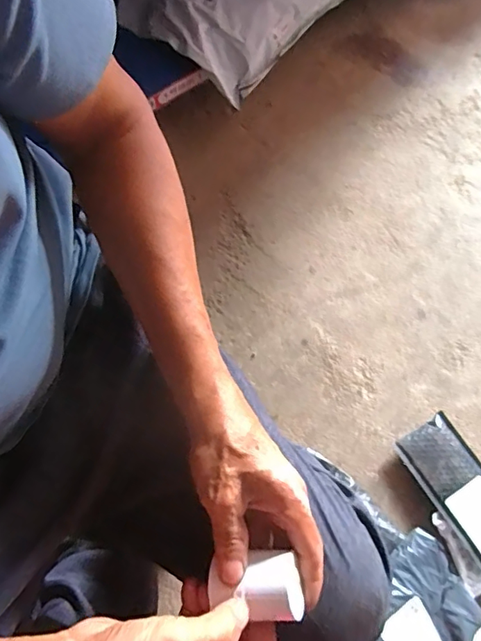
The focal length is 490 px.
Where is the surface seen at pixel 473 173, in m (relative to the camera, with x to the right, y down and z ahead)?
(0.505, -0.321, 1.062)

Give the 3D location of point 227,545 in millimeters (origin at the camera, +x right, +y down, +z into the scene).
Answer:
(-9, 154, 352)

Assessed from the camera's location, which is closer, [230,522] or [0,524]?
[230,522]

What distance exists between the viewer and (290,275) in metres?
0.96

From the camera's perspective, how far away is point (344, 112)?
1.11m

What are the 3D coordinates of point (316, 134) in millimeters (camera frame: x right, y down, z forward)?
(170, -416, 1075)

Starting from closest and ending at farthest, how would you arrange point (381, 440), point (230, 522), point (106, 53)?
1. point (106, 53)
2. point (230, 522)
3. point (381, 440)

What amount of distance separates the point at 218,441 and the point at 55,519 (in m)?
0.16

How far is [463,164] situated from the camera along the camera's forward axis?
1072 mm

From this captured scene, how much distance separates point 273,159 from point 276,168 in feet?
0.09

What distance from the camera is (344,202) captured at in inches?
40.05

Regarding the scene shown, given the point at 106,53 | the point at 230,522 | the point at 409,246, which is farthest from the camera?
the point at 409,246

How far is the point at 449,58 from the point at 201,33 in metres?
0.66

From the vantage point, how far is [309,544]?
0.36m

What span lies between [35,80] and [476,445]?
2.857 ft

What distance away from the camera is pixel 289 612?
34.4cm

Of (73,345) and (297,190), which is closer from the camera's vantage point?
(73,345)

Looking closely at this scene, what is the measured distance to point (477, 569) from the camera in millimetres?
783

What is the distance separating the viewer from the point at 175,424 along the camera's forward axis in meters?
0.45

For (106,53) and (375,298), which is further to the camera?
(375,298)

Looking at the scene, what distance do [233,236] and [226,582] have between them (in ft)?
2.37

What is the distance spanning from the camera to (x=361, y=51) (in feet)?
3.90

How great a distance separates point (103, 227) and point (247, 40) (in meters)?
0.76
